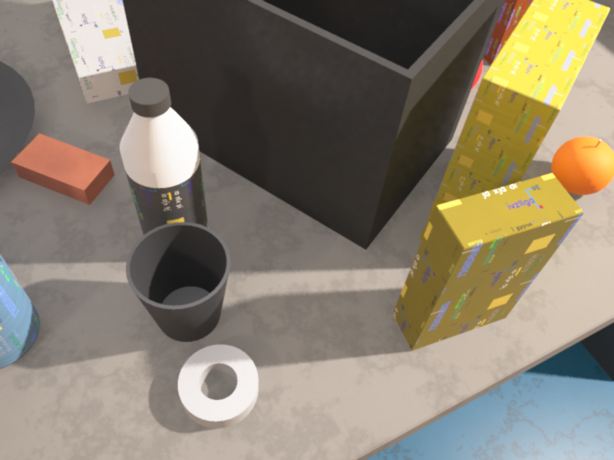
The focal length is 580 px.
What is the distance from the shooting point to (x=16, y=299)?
0.47m

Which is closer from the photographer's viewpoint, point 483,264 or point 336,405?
point 483,264

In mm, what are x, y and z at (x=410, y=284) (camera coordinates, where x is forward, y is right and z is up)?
(495, 88, -47)

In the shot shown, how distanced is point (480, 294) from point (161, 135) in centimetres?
28.6

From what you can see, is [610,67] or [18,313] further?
[610,67]

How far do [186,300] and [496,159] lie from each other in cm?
30.3

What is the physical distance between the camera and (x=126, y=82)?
2.258ft

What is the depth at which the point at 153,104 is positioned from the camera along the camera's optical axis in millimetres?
430

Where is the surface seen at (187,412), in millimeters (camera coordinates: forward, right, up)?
(476, -98, -149)

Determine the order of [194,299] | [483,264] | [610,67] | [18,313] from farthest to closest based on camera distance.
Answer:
[610,67] → [194,299] → [18,313] → [483,264]

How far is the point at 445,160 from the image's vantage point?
67.4 cm

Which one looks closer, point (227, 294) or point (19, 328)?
point (19, 328)

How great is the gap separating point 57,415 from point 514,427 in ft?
3.28

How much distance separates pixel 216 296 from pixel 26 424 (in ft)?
0.61

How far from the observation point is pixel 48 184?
1.981 feet

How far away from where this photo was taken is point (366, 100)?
454 mm

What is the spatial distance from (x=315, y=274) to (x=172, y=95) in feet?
0.79

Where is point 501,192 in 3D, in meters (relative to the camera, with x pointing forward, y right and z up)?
(0.427, 0.143, 0.027)

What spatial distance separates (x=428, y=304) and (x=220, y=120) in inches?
11.03

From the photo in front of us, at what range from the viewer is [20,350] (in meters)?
0.49

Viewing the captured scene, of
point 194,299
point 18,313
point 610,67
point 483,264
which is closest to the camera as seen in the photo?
point 483,264

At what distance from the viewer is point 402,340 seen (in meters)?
0.54

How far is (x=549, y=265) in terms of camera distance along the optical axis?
59.7 cm
